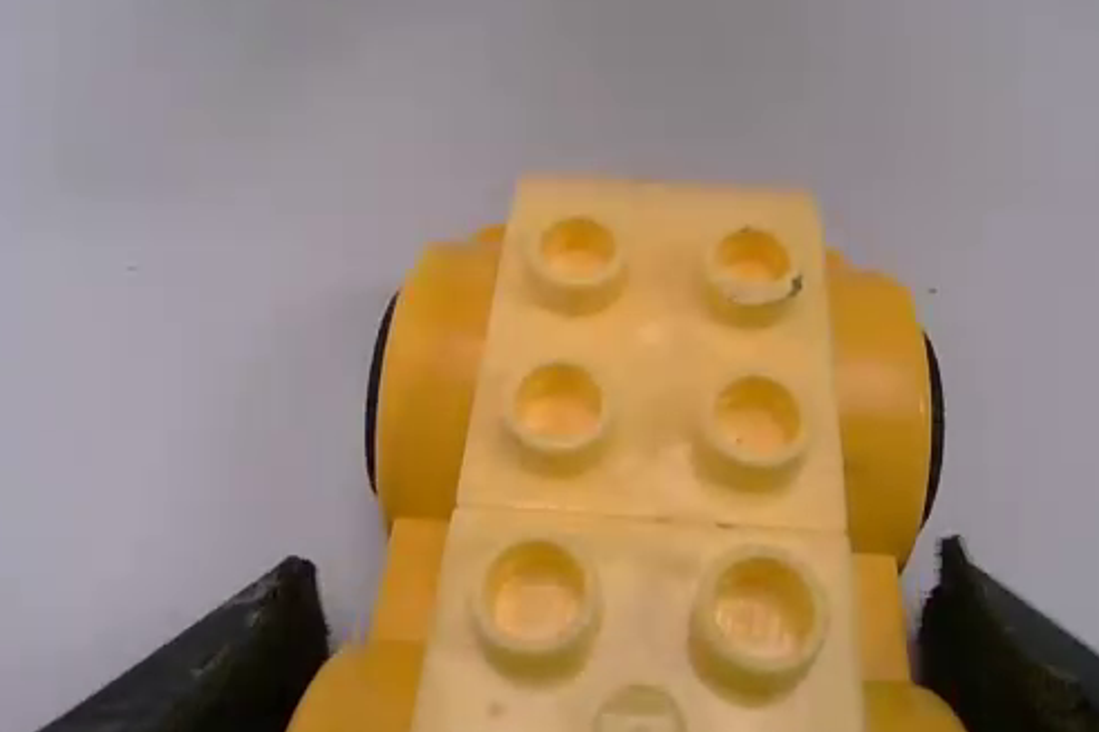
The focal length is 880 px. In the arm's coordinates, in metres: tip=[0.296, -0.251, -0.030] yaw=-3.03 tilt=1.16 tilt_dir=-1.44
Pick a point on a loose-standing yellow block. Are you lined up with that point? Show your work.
Loose-standing yellow block: pixel (625, 668)
Where the gripper would land, going straight down: (616, 612)
Error right in the image ≈ 0.001 m
Error up in the image ≈ -0.015 m
Image right, in the arm's axes = (cos(yaw), sin(yaw)) = (cos(-3.03), sin(-3.03)) = (-0.994, -0.111)
Image up, in the arm's axes = (-sin(yaw), cos(yaw)) = (0.111, -0.994)
Move = error right * image right + error up * image up = 0.001 * (-0.994, -0.111) + (-0.015) * (0.111, -0.994) = (-0.003, 0.015) m
Target = tip + move = (0.296, -0.251) + (-0.003, 0.015) = (0.293, -0.236) m
Length of the move = sqrt((-0.003)^2 + 0.015^2) = 0.015 m
Lined up (within 0.02 m)? 0.015 < 0.02, so yes
